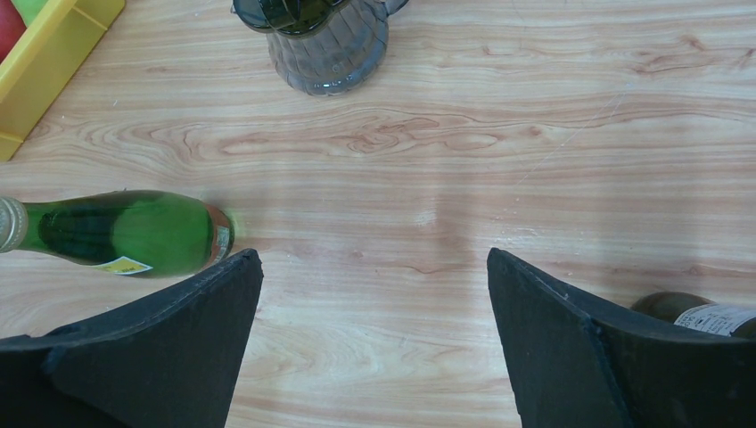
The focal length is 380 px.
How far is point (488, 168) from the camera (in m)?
0.32
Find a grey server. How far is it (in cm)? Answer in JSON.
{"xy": [325, 40], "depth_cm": 28.4}
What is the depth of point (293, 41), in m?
0.28
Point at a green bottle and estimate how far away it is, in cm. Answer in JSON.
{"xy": [125, 234], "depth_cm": 24.2}
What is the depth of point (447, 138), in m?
0.33
